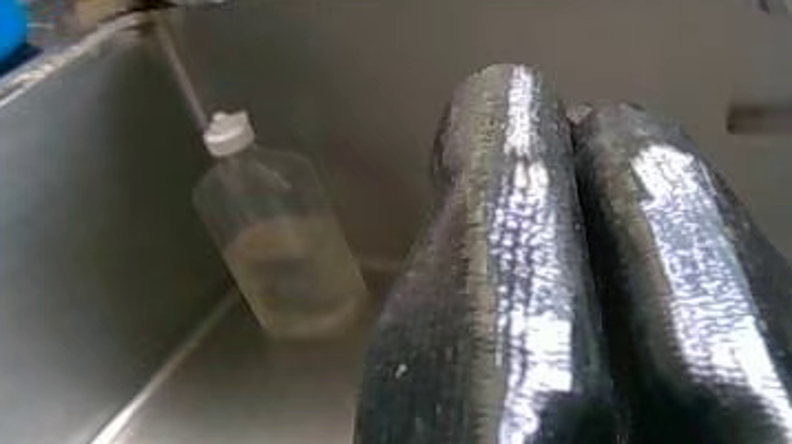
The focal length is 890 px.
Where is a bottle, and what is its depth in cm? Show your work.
Location: (262, 206)
Edge pixels: (222, 253), (326, 198)
Span in the image = √((326 − 222)² + (253 − 198)²) = 118 px
Physical span ≈ 8.0 cm
Depth = focal length × physical span ÷ span in the image = 890 × 8.0 ÷ 118 = 60.3 cm
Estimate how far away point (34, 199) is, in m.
0.528
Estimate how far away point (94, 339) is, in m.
0.560
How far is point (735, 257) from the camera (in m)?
0.066
